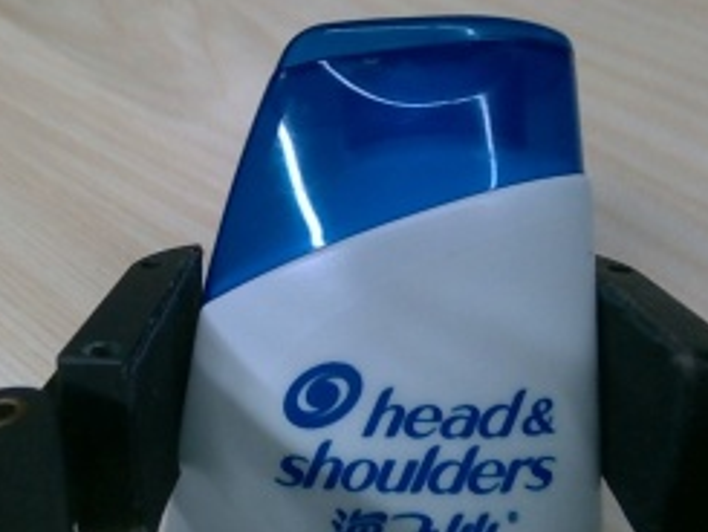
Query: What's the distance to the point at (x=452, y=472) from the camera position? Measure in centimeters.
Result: Roughly 7.7 cm from the viewpoint.
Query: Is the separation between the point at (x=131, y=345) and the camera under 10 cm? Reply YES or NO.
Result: YES.
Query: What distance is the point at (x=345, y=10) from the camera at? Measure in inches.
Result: It's roughly 7.2 in from the lens.
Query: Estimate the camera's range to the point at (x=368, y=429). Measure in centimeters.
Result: Somewhere near 7.7 cm.
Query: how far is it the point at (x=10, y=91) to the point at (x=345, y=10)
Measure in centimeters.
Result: About 10.2 cm, straight-line.
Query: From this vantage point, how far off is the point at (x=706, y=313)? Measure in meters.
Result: Close to 0.149 m.
